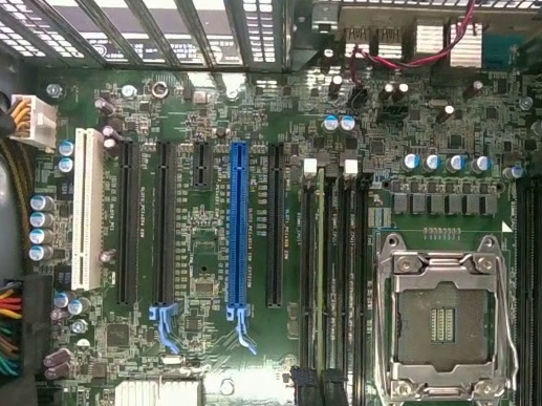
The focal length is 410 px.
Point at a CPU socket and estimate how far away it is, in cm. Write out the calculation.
Location: (441, 320)
Endpoints: (445, 251), (445, 399)
Size in pixels = 399 - 251 = 148 px
Actual size ≈ 8.4 cm
Distance = focal length * actual size / size in pixels = 410 * 8.4 / 148 = 23.3 cm
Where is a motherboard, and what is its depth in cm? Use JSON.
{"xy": [241, 229], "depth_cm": 22.9}
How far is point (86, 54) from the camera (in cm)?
21.8
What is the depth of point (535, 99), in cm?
24.3
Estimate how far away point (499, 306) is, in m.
0.237
